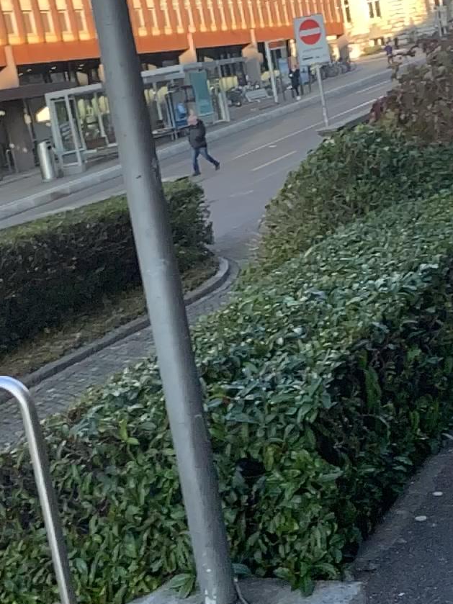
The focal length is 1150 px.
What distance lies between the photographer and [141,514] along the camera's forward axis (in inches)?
169

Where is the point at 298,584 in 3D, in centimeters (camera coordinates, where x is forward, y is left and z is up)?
(386, -24, -92)

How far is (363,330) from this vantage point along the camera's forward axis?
480 cm

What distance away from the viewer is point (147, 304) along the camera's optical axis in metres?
3.55

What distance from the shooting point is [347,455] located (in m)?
4.47

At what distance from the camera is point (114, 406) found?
4.53m

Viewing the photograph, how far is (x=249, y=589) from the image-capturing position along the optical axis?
12.3 ft

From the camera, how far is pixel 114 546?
421 centimetres

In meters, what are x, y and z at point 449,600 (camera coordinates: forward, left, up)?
(3.54, -0.68, -0.90)

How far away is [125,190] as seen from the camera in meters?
3.45

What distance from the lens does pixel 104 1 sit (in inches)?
133

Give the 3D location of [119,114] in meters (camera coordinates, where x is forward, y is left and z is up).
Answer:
(3.43, 0.32, 0.56)
